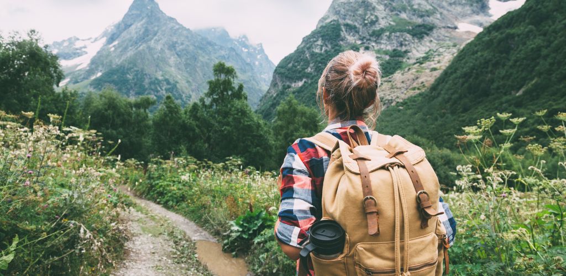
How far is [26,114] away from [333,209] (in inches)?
209

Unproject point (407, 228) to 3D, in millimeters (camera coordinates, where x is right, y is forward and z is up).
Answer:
(509, 1081, -373)

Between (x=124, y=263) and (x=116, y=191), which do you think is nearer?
(x=124, y=263)

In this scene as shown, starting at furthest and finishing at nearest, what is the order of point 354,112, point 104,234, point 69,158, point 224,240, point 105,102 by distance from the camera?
point 105,102, point 224,240, point 69,158, point 104,234, point 354,112

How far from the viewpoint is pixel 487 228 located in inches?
89.4

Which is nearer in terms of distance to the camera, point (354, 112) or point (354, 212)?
point (354, 212)

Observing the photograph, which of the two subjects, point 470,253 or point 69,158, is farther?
point 69,158

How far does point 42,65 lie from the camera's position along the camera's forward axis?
2564 centimetres

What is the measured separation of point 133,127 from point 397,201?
36279 millimetres

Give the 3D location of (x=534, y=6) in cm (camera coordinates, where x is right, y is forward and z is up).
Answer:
(6353, 6662, 3334)

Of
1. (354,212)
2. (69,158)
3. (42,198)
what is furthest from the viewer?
(69,158)

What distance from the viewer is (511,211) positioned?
3.56 meters

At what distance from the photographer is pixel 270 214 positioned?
4.71 metres

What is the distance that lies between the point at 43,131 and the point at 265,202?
369 centimetres

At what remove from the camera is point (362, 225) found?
3.50ft

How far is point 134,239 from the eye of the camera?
4434 millimetres

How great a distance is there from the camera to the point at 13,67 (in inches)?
926

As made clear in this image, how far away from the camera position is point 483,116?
180ft

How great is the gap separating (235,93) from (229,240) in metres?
21.3

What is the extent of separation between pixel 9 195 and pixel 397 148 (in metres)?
3.15

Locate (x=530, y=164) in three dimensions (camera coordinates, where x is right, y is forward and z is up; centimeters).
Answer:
(770, 819, -82)

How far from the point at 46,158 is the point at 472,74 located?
303 feet

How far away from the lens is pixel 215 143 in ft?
77.5
